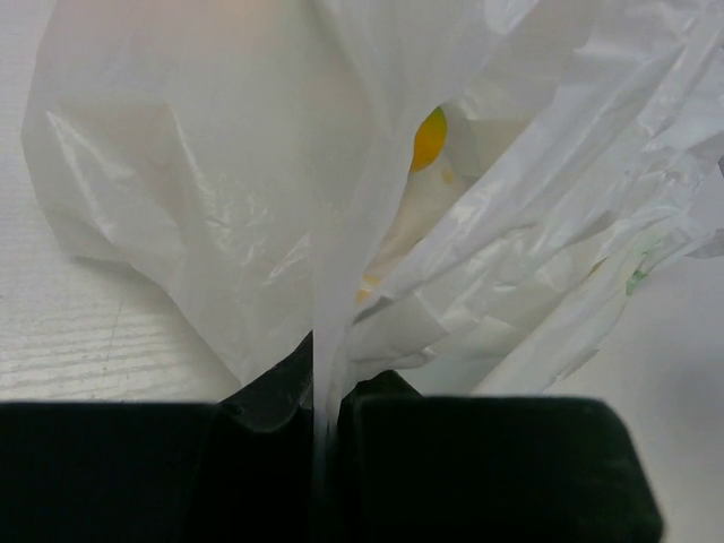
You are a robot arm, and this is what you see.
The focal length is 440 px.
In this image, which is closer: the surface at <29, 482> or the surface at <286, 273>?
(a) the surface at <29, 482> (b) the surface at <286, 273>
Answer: (a) the surface at <29, 482>
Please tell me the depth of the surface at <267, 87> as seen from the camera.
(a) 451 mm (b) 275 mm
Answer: (b) 275 mm
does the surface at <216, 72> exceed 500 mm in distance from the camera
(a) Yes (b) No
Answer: (b) No
